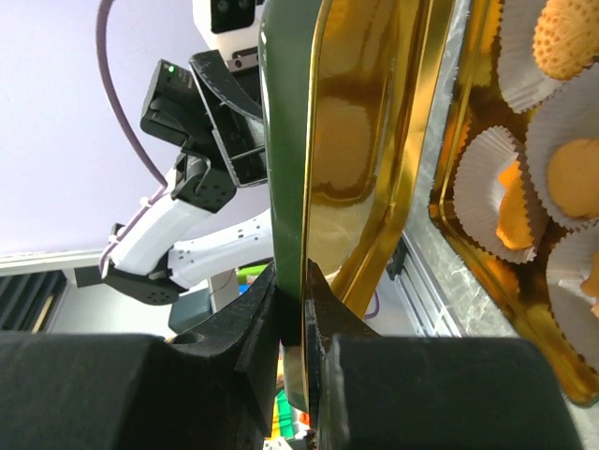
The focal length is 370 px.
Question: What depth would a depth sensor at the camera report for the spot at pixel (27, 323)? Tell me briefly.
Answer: Roughly 107 inches from the viewpoint.

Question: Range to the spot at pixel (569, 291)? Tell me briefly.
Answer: Approximately 8 inches.

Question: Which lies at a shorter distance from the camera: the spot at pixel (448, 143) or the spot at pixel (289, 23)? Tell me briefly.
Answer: the spot at pixel (289, 23)

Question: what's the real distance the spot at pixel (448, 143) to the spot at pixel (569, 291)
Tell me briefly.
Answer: Just about 5 inches.

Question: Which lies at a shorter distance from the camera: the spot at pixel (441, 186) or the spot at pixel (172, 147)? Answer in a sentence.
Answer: The spot at pixel (441, 186) is closer to the camera.

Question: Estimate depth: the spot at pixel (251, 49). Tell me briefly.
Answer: Somewhere near 12 inches.

